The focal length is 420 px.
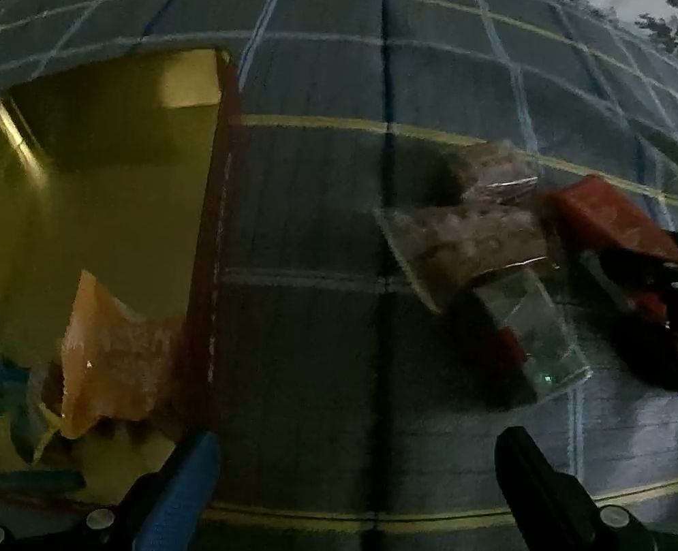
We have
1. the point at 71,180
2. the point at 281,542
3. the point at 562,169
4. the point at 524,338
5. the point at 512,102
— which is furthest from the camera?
the point at 512,102

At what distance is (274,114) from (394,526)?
0.242 meters

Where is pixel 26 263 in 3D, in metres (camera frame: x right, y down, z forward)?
(-0.183, -0.012, 0.196)

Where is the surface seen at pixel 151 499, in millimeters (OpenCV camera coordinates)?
(-43, 49, 77)

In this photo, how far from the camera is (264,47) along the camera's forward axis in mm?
292

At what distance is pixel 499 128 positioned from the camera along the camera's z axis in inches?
10.66

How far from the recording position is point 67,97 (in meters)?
0.219

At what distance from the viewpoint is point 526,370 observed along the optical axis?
16.6cm

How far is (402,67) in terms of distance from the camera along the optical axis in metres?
0.290

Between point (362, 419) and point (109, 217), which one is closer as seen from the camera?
point (362, 419)

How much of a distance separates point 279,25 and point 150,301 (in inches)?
10.09

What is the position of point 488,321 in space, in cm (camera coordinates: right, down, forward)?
(6.6, 2.0, 17.8)

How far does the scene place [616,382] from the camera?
194 millimetres

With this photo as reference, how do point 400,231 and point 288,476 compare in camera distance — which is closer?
point 288,476

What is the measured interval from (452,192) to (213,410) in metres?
0.166

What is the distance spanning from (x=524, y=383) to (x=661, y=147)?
317 millimetres

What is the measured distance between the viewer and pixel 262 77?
0.896 feet

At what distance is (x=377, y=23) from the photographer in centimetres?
32.1

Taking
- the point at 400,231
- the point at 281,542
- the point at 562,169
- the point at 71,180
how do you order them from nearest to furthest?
the point at 281,542
the point at 400,231
the point at 71,180
the point at 562,169

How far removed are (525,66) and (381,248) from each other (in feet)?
0.807

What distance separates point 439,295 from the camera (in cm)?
18.8

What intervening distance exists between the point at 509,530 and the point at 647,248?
0.170m

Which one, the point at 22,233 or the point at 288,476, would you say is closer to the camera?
the point at 288,476
